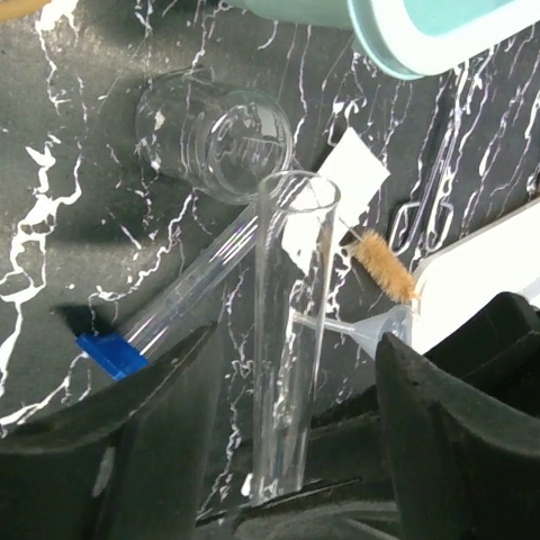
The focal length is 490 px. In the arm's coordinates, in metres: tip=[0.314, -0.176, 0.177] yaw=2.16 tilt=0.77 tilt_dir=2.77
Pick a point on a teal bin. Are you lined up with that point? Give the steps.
Teal bin: at (421, 36)
Where the gripper would land, going straight down: (114, 203)
Gap right in the picture ~ 0.059 m
Gap up in the picture ~ 0.082 m
Picture right, in the arm's axes = (cos(yaw), sin(yaw)) = (cos(2.16), sin(2.16)) = (-0.556, 0.831)
Picture up, in the arm's axes = (-sin(yaw), cos(yaw)) = (-0.831, -0.556)
Move = gap right * picture right + gap up * picture up = 0.059 * (-0.556, 0.831) + 0.082 * (-0.831, -0.556) = (-0.101, 0.003) m
Goal = tip + move = (0.314, -0.176) + (-0.101, 0.003) = (0.213, -0.173) m
Length of the move = sqrt((-0.101)**2 + 0.003**2) = 0.101 m
Lined up (within 0.02 m)? 0.101 >= 0.02, so no
